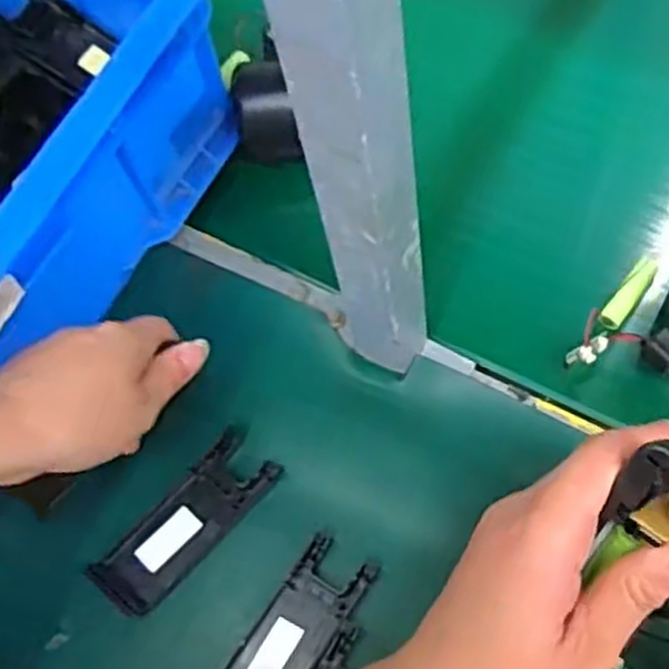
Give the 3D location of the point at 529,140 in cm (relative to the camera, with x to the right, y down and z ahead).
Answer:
(13.4, -13.2, 57.3)

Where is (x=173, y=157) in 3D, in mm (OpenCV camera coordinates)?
(-92, -103, 526)

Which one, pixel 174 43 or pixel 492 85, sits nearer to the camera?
pixel 174 43

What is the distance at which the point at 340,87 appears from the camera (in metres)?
0.272

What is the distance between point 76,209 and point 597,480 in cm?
29.4

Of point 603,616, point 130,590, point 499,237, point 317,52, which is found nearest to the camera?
point 603,616

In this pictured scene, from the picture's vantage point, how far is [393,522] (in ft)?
1.501

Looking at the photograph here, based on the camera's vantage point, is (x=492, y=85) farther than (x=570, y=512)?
Yes

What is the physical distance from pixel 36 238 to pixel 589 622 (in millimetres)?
302

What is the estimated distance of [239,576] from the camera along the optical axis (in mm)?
462

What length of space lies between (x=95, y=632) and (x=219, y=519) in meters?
0.086

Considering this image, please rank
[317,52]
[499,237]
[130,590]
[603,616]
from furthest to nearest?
[499,237], [130,590], [317,52], [603,616]

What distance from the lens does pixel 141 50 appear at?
17.32 inches

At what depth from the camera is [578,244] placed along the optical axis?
0.559 meters

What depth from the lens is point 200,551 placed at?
45.1 centimetres

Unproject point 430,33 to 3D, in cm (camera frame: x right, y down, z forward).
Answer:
(6.4, -19.3, 55.8)

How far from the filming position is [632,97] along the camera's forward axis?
59.4 cm

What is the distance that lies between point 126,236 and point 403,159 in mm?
223

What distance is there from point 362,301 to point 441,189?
16.5 cm

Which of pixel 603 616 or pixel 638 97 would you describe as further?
pixel 638 97

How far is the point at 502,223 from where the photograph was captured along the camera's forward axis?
1.800 ft

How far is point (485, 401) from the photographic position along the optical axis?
0.469 metres

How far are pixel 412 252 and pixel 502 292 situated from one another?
0.161 m
